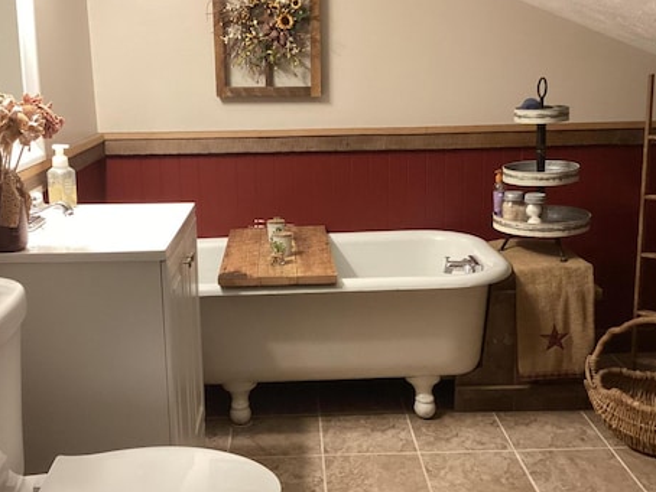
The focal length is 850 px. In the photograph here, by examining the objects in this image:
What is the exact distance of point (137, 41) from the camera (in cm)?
357

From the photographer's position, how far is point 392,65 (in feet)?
11.9

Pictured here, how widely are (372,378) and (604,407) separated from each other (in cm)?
90

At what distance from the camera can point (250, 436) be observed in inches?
121

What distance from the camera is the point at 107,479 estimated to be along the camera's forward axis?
1684 millimetres

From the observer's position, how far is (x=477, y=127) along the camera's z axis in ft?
12.1

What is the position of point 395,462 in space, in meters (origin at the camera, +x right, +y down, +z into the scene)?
(0.23, 0.73, 2.88)

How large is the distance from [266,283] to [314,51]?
1.13m

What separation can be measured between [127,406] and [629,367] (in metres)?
2.29

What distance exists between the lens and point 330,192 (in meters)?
3.75

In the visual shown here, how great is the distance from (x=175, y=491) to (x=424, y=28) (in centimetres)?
251

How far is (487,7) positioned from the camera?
360 cm

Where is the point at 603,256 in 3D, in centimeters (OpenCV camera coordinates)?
(123, 4, 384)

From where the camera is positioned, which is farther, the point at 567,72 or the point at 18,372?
the point at 567,72

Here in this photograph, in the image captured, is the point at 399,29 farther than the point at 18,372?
Yes

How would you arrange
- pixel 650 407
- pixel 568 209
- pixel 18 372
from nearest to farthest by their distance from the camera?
pixel 18 372, pixel 650 407, pixel 568 209

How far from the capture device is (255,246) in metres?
3.38

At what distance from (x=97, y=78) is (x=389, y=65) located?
1.24 meters

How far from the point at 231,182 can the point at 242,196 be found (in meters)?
0.08

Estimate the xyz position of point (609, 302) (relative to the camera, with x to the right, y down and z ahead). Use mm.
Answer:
(1266, 254, 3869)

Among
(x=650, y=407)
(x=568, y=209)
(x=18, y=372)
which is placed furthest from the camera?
(x=568, y=209)

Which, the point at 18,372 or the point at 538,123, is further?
the point at 538,123

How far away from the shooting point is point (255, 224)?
373 cm
